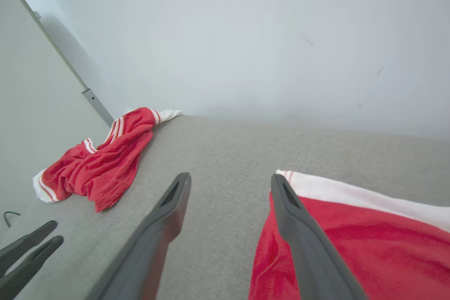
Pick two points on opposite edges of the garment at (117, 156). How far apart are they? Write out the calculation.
Actual size ≈ 32.8 cm
Edges: (59, 201), (178, 110)
Size in the image = √((178 − 59)² + (201 − 110)²) = 150 px
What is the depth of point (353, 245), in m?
0.159
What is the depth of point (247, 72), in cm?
61.8
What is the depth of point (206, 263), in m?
0.220
